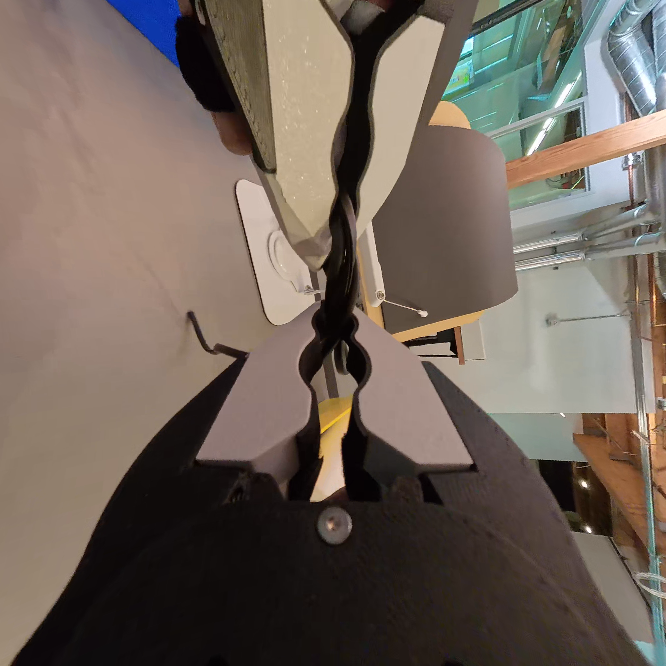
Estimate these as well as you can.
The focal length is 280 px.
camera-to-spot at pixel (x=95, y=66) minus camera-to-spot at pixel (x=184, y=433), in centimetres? 18.7
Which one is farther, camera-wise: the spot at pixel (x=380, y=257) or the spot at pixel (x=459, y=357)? spot at pixel (x=459, y=357)
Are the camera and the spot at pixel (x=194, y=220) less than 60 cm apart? yes
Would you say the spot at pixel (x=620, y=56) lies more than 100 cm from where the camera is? yes
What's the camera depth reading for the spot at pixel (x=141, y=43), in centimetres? 30.0
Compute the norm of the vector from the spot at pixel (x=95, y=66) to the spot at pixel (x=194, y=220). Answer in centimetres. 14.5
